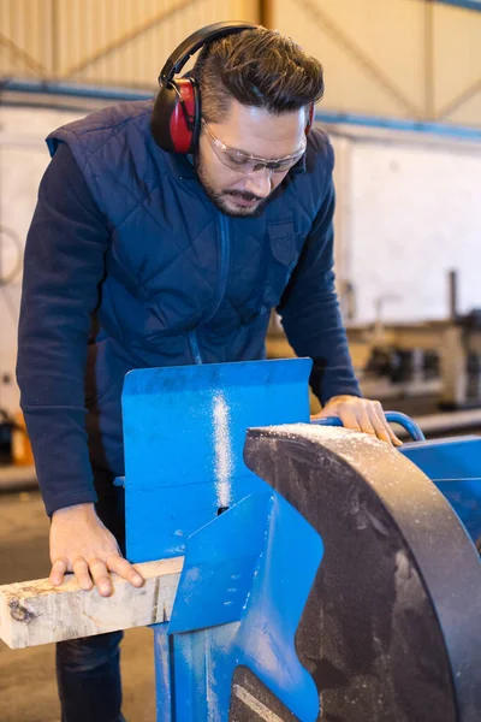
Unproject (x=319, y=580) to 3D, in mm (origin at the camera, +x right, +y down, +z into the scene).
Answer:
(71, 198, 742)

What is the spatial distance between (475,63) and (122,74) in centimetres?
338

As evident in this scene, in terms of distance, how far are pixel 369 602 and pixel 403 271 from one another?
22.2 feet

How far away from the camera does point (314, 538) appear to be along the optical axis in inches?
29.5

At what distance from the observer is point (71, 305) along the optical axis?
1.12 m

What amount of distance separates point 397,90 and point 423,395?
258 cm

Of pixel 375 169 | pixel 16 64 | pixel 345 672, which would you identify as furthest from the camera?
pixel 375 169

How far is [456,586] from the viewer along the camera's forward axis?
25.4 inches

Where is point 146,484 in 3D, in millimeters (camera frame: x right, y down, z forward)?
(-111, 145, 966)

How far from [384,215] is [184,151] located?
619 cm

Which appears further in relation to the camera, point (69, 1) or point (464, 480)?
point (69, 1)

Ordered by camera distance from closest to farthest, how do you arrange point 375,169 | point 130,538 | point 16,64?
point 130,538 → point 16,64 → point 375,169

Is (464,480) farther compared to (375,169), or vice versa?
(375,169)

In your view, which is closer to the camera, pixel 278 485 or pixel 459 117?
pixel 278 485

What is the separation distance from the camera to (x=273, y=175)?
112cm

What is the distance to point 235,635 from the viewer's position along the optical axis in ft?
3.03

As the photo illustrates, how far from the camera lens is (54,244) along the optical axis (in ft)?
3.62

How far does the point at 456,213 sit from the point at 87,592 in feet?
23.4

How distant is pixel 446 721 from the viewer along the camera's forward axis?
62cm

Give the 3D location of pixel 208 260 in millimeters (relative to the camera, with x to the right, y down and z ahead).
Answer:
(-46, -145, 1191)

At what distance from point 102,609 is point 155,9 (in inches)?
219

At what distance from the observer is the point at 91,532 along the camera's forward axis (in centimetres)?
100

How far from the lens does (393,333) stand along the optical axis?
19.0 ft
